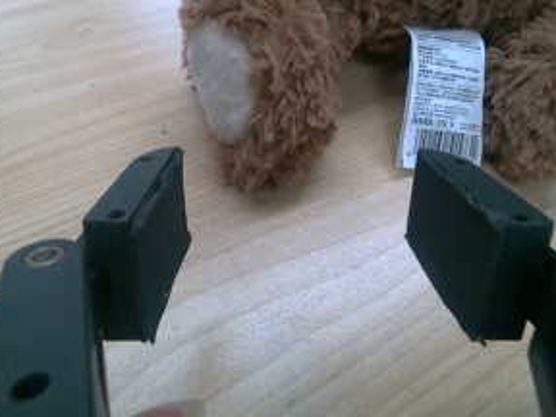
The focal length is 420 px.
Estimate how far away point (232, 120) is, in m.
0.158
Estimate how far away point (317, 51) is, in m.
0.154
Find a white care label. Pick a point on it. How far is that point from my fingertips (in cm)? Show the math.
Where the fingertips would meet: at (309, 193), depth ≈ 11.2 cm
White care label: at (446, 66), depth ≈ 18.4 cm
Ahead = object depth - fingertip depth = 18.4 - 11.2 = 7.2 cm
Right of the fingertips ≈ 6.7 cm
Down from the fingertips ≈ -5.5 cm
Distance = √(ahead² + right² + down²) = √(7.2² + 6.7² + (-5.5)²) = 11.3 cm
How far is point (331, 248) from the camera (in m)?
0.161
